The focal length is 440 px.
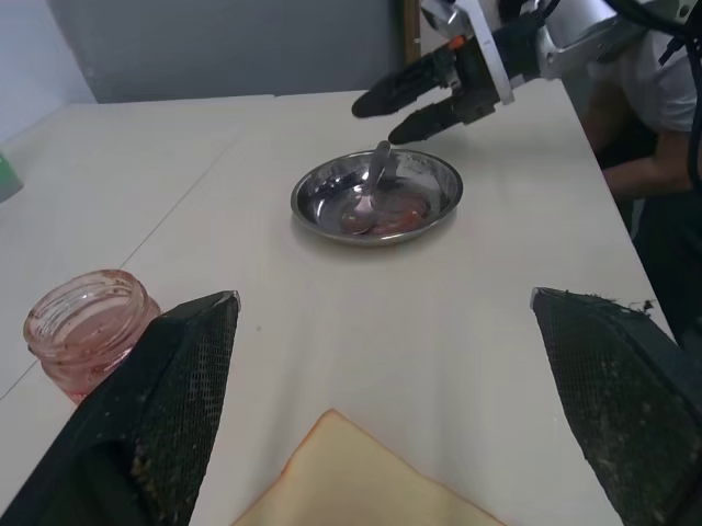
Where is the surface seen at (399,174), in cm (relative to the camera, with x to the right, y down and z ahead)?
(4.1, -8.2, 38.2)

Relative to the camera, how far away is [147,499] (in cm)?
5.9

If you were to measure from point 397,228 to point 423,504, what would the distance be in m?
0.202

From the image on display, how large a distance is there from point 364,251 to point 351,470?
0.172m

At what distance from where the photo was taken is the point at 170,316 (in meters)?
0.079

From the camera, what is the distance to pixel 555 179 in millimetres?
375

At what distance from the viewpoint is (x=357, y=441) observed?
204mm

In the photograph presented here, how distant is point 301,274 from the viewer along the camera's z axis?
0.320 m

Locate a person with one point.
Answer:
[647,98]

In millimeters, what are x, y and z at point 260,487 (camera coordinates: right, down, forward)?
(-44, 105, 205)

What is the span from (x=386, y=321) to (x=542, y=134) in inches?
11.67

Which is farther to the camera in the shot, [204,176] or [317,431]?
[204,176]

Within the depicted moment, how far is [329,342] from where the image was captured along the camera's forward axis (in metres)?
0.268

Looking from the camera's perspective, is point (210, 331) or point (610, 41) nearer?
point (210, 331)

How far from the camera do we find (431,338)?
0.261m

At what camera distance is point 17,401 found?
259mm

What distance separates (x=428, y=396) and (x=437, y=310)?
0.063 metres

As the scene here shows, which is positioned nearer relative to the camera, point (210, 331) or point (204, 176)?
point (210, 331)
